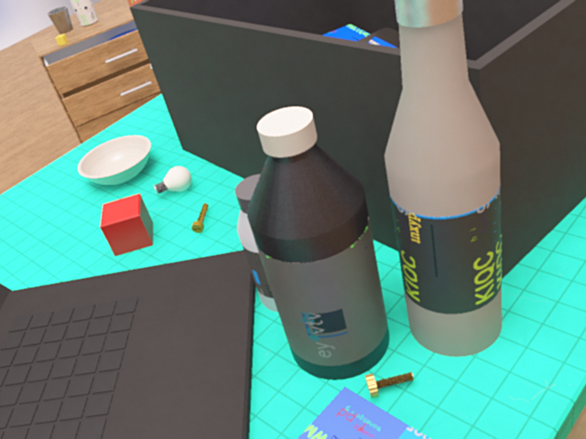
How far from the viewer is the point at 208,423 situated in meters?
0.38

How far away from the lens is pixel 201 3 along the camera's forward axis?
25.33 inches

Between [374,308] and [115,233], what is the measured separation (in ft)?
0.90

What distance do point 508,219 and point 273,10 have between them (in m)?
0.42

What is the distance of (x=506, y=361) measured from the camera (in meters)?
0.38

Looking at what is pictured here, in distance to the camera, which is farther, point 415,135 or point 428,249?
point 428,249

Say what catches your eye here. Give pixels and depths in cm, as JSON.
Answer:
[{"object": "bowl", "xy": [115, 160], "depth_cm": 70.1}, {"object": "bulb", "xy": [174, 180], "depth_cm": 60.9}, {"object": "bolt", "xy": [385, 382], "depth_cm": 37.8}, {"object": "bottle", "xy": [444, 187], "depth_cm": 31.4}]

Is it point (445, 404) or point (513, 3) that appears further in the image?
point (513, 3)

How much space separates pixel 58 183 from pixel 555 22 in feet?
1.81

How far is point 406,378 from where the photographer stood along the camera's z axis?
37.8cm

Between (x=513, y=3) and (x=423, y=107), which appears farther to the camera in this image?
(x=513, y=3)

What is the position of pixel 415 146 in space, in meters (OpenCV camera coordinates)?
(0.062, -0.037, 0.312)

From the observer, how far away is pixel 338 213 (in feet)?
1.07

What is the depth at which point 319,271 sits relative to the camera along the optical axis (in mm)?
339

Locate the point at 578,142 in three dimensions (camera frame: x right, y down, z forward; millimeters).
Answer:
(203, -55, 443)

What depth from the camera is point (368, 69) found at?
0.39m

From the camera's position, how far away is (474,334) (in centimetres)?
38.1

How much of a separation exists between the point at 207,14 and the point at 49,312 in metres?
0.36
